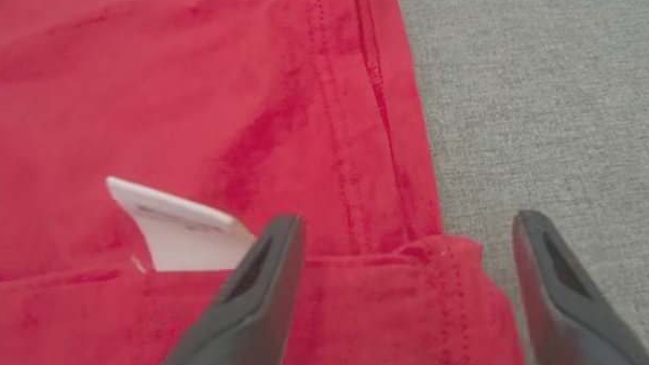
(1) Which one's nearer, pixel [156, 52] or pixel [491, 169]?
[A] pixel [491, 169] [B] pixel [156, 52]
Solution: A
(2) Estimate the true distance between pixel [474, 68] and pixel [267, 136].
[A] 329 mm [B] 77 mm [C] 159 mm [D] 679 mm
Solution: B
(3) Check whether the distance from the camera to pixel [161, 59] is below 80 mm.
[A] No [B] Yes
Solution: A
